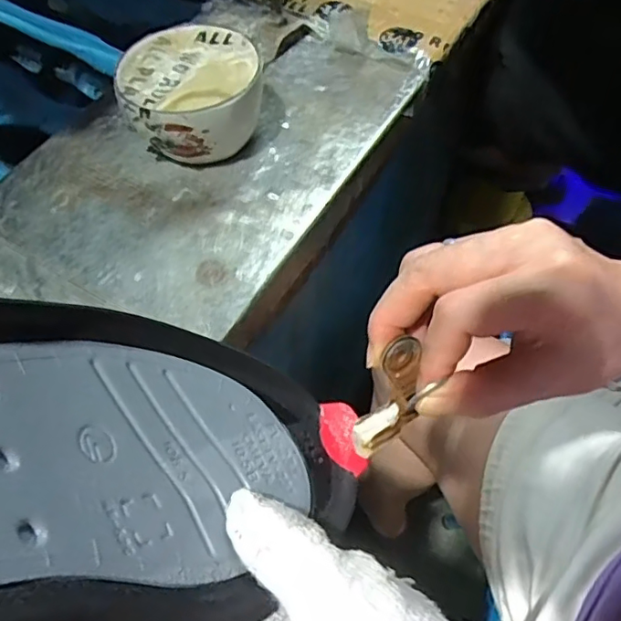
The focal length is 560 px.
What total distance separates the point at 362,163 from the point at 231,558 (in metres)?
0.332

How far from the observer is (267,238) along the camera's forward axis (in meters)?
0.407

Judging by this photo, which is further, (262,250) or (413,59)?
(413,59)

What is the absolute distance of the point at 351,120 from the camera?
46.7 cm

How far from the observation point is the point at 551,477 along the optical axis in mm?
411

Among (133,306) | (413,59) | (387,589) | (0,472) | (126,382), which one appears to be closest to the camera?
(0,472)

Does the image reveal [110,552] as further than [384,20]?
No

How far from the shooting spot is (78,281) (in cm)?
39.4

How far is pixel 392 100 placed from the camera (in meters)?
0.479

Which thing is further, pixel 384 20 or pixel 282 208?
pixel 384 20

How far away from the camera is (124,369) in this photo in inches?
8.60

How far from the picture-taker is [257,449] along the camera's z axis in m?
0.246

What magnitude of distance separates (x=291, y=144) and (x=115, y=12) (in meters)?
0.444

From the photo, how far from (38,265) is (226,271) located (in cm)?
13.7

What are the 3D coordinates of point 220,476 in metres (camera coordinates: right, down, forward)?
(-0.035, 0.065, 0.223)

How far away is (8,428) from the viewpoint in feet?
0.529

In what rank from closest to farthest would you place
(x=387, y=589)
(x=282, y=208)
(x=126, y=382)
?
(x=387, y=589), (x=126, y=382), (x=282, y=208)

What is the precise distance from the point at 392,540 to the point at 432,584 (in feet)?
0.283

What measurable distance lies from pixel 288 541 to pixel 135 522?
0.051 meters

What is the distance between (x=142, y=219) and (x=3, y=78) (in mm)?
347

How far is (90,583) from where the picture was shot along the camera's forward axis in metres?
0.150

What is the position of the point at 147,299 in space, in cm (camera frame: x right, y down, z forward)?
(-11.0, -0.7, 38.3)

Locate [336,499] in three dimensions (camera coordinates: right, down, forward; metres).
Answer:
(0.012, 0.085, 0.254)
